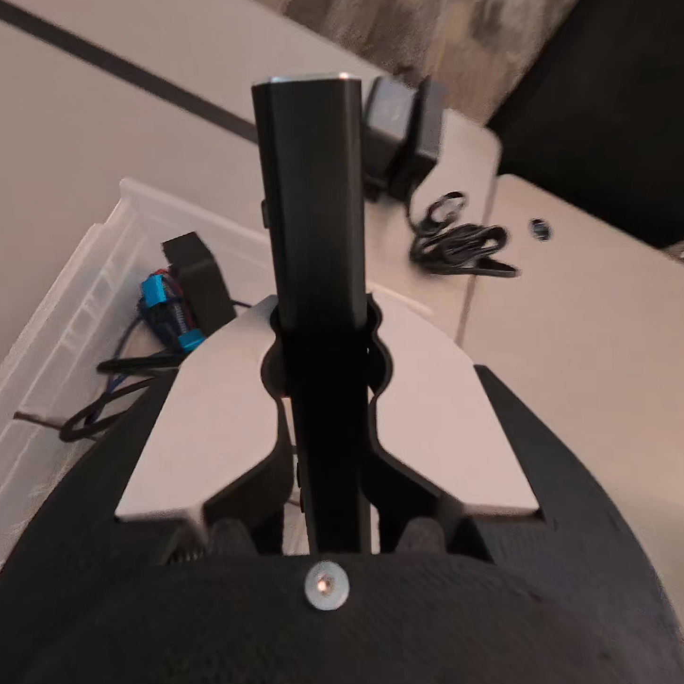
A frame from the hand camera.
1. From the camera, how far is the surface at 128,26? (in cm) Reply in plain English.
The z-distance from the camera to the surface at 128,26 is 35.4 centimeters.
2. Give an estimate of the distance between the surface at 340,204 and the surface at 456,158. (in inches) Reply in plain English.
From the surface at 340,204 to the surface at 456,158 it is 16.6 inches.
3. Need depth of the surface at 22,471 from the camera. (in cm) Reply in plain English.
In this image, the depth of the surface at 22,471 is roughly 22.9 centimeters.
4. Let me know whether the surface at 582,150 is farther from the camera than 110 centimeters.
No
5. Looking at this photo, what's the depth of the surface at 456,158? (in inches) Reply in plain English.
From the lens, the surface at 456,158 is about 17.4 inches away.
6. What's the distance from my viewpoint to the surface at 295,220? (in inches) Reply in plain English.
The surface at 295,220 appears at a camera distance of 3.5 inches.
